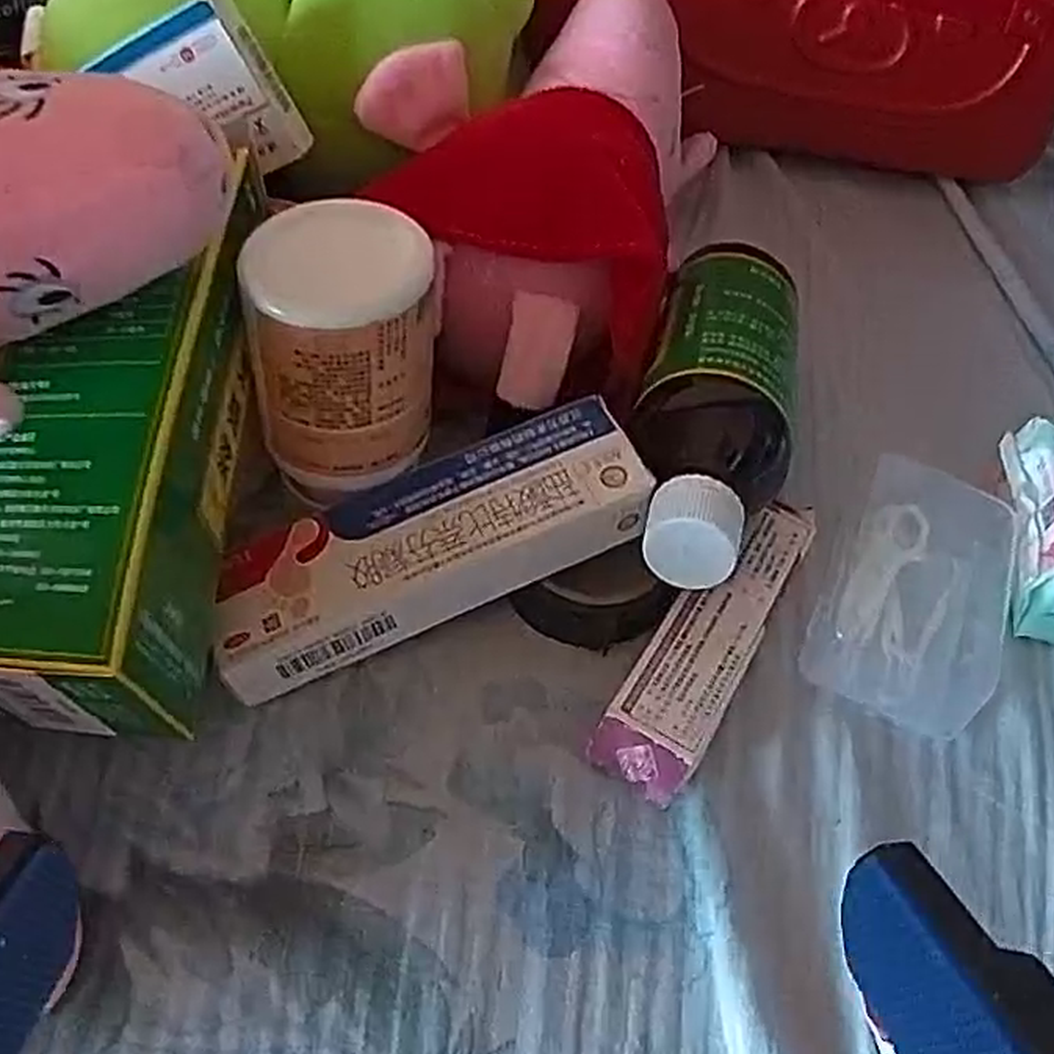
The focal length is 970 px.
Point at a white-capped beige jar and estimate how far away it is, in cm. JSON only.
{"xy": [335, 337], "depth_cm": 23.0}
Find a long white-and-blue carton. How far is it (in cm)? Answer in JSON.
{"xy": [437, 563], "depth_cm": 26.7}
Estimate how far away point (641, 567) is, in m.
0.28
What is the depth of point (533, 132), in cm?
28.5
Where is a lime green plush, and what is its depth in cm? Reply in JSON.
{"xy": [296, 14], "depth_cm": 31.4}
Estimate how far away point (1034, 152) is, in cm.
41.5
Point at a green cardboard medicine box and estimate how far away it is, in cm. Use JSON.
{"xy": [93, 486], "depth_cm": 20.4}
